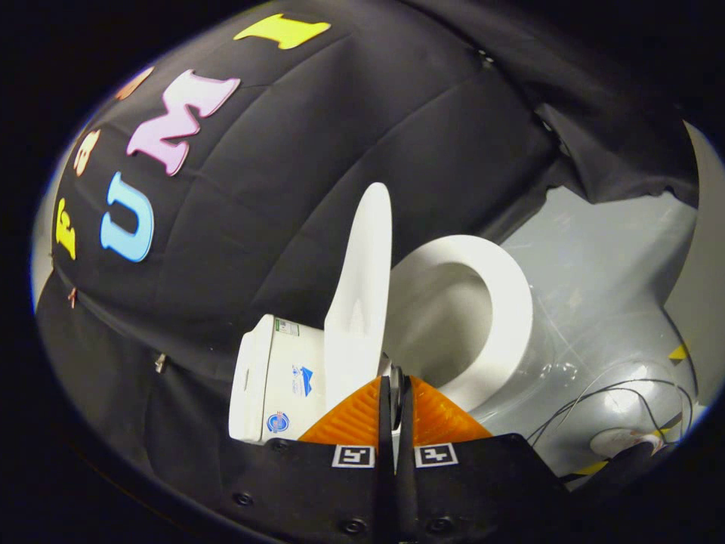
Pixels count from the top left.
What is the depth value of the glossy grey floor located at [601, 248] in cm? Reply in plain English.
Close to 57.4 cm.
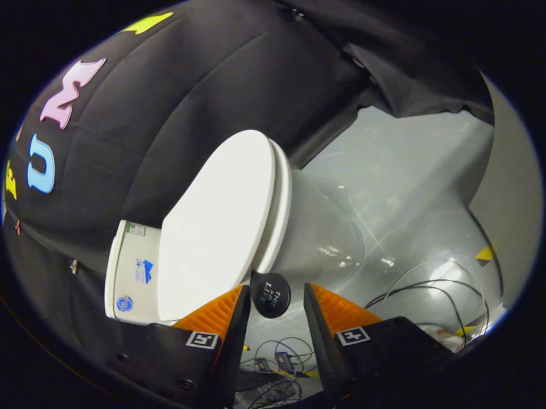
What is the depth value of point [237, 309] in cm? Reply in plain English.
Close to 9.7 cm.
